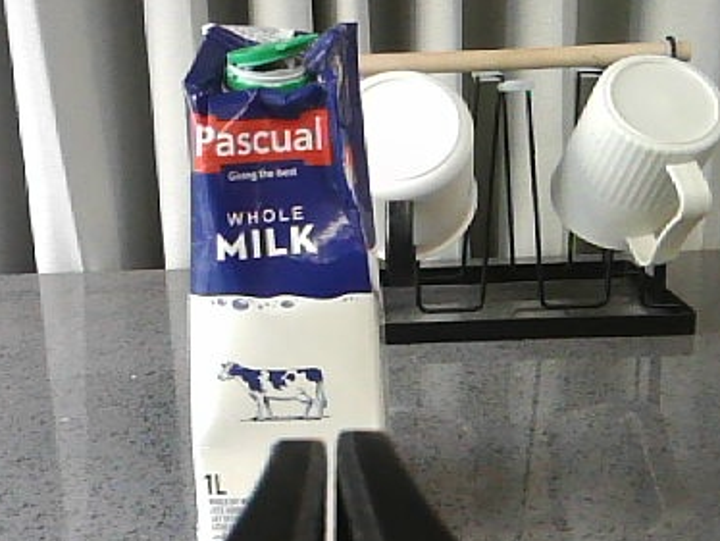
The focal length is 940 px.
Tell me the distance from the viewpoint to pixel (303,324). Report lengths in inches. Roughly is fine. around 13 in
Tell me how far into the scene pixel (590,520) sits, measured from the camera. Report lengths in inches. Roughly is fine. around 15 in
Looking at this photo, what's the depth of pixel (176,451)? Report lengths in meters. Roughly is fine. around 0.46 m
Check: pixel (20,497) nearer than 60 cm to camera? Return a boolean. true
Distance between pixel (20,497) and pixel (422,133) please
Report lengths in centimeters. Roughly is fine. around 28 cm
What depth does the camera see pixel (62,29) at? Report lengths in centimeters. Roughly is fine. around 73 cm
